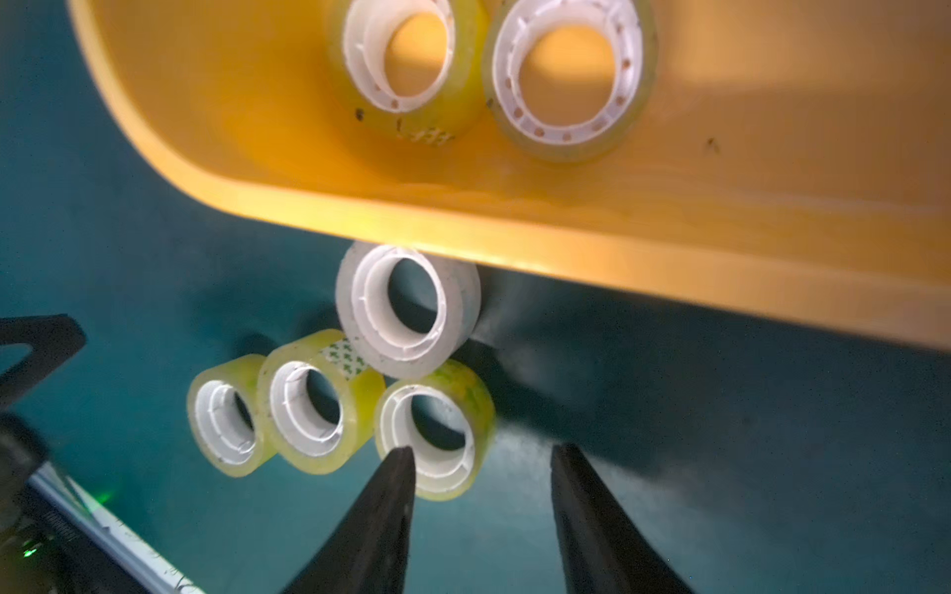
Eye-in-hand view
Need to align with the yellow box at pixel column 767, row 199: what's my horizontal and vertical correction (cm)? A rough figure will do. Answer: right: 8 cm, then up: 7 cm
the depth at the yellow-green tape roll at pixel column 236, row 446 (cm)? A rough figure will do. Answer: 15 cm
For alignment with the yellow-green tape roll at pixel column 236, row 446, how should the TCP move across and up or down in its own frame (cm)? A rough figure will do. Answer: left: 10 cm, then down: 4 cm
